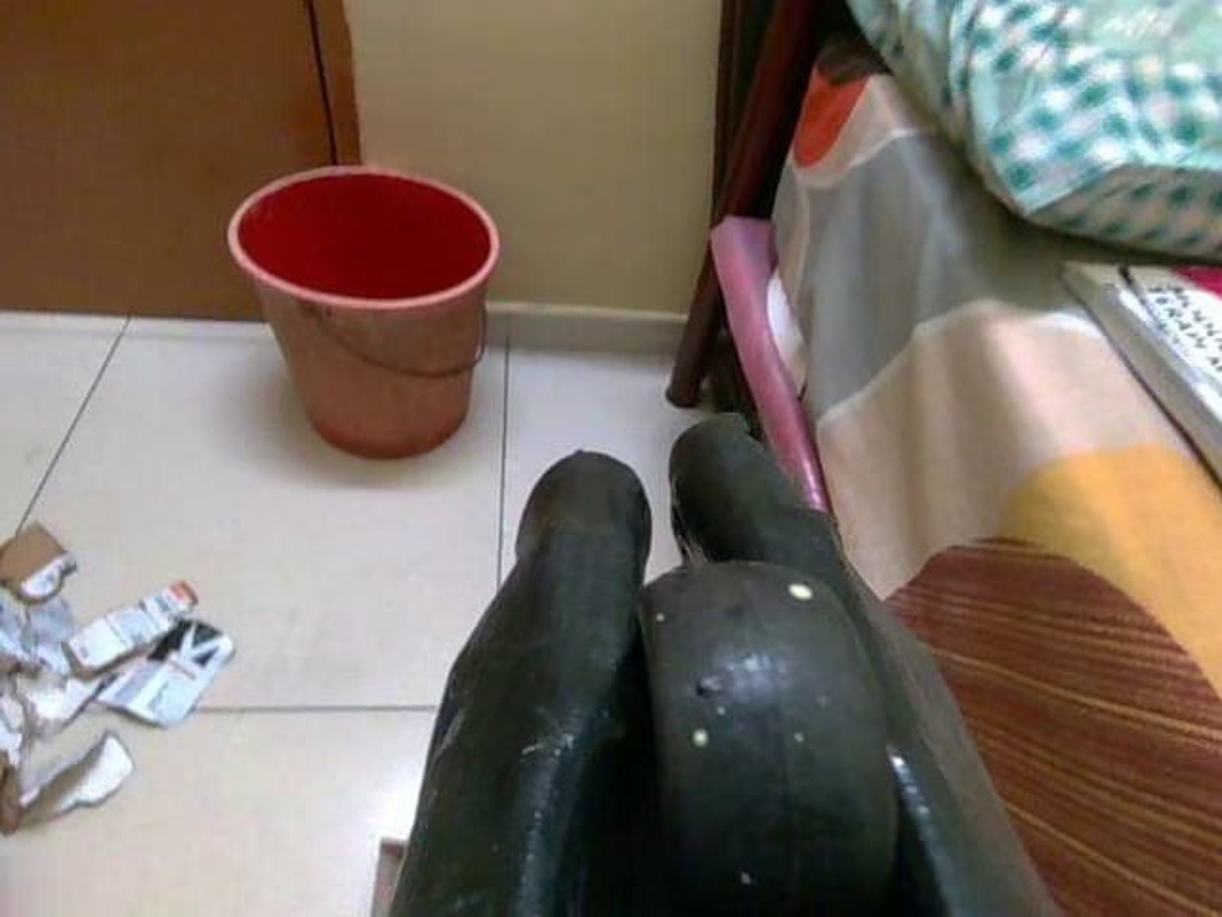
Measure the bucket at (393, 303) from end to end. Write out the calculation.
Actual size ≈ 35.5 cm
Opposite edges: (329, 166), (454, 433)
Apparent size = √((454 − 329)² + (433 − 166)²) = 295 px
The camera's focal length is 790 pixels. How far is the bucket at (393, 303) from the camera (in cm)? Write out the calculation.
Distance = focal length × actual size / apparent size = 790 × 35.5 / 295 = 95.1 cm
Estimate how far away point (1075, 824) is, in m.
0.386
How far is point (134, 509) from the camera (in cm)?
93.1
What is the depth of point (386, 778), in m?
0.774
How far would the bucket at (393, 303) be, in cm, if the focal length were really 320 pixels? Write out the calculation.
Distance = focal length × actual size / apparent size = 320 × 35.5 / 295 = 38.5 cm
